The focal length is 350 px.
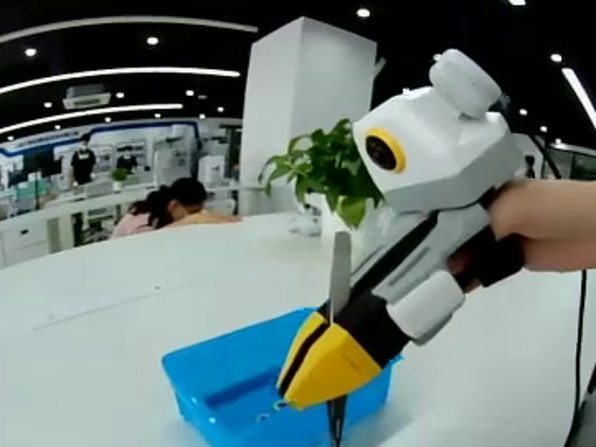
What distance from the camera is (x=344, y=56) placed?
324.6 cm

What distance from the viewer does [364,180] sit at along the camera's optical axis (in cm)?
73.5

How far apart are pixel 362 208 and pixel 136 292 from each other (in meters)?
0.478

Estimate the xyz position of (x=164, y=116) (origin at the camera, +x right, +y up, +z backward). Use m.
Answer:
(-2.151, 1.791, -5.113)

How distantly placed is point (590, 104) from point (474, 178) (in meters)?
5.072

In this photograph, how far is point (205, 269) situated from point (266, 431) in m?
0.506

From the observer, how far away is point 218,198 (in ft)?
11.367

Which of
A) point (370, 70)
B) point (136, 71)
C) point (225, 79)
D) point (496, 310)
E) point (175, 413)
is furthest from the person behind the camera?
point (225, 79)

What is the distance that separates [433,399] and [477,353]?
118 mm

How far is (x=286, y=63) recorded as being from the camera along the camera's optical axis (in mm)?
3125

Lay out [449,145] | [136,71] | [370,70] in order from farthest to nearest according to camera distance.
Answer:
[136,71] → [370,70] → [449,145]

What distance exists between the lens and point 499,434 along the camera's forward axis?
0.693 feet

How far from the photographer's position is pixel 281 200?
3001 mm

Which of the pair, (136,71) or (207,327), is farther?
(136,71)

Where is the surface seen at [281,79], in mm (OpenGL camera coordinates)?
(-212, 1399, -3177)

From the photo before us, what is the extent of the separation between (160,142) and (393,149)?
539.7cm

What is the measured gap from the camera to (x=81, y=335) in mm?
395

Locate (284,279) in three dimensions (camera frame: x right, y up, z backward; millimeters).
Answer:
(-23, -96, -598)

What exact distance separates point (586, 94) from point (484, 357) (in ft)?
15.381

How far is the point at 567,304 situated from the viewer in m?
0.502

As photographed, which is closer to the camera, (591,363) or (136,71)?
(591,363)

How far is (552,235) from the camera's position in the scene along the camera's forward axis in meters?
0.148

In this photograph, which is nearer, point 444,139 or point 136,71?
point 444,139
